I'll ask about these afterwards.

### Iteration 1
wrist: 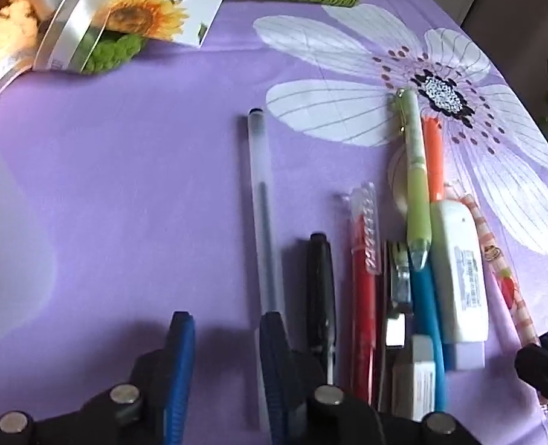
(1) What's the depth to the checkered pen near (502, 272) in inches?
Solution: About 6.1 in from the camera.
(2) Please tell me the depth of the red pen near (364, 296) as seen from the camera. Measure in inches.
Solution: Depth: 5.7 in.
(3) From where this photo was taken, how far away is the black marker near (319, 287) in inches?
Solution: 5.6 in from the camera.

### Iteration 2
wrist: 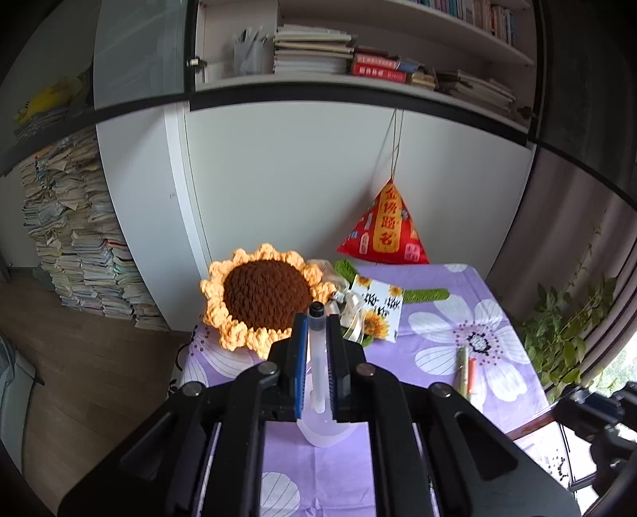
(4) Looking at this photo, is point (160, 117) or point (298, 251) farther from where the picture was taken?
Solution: I think point (298, 251).
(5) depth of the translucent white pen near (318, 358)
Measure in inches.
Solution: Somewhere near 4.7 in.
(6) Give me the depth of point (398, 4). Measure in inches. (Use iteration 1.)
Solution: Roughly 12.0 in.

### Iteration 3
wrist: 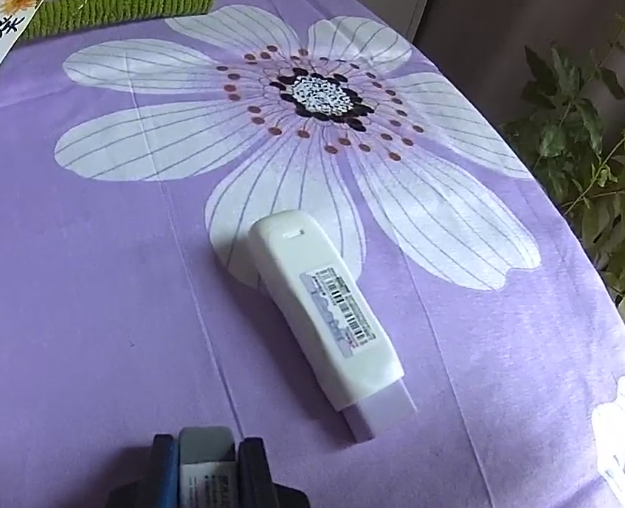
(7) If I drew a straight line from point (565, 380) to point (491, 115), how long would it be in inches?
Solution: Approximately 26.9 in.

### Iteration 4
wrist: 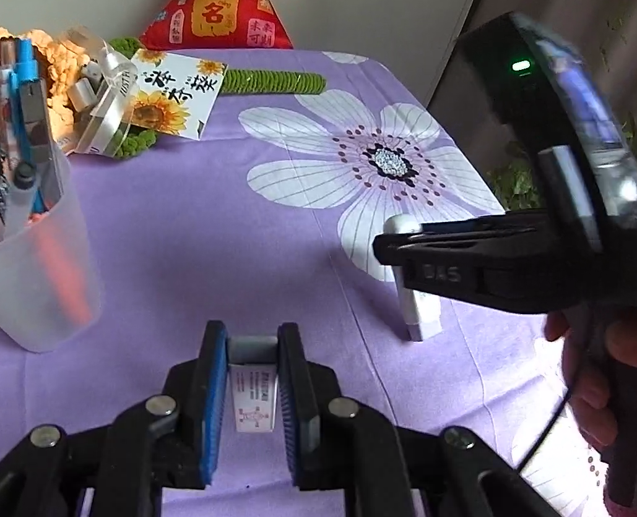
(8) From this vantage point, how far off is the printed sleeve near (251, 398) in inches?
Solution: I'd estimate 4.9 in.
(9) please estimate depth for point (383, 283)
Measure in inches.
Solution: The camera is 10.1 in from point (383, 283).
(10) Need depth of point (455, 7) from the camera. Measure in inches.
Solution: Close to 26.3 in.
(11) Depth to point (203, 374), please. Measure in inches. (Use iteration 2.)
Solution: Maybe 11.6 in.
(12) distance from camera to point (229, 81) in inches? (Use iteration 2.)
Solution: Estimated at 16.7 in.
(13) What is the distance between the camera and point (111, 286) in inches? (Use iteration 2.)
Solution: Estimated at 30.3 in.
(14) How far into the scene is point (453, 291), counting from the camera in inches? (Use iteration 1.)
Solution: That's 5.6 in.
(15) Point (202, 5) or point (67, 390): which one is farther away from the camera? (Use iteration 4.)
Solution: That would be point (202, 5).
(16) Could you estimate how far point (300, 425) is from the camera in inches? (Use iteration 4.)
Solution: Its depth is about 3.0 in.
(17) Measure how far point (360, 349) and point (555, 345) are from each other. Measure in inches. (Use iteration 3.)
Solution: Just about 4.1 in.
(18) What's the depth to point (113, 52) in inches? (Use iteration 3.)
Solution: Its depth is about 8.8 in.
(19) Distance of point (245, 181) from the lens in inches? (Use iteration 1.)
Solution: About 6.6 in from the camera.
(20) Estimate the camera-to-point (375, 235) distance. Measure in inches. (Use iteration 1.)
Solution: Somewhere near 6.4 in.
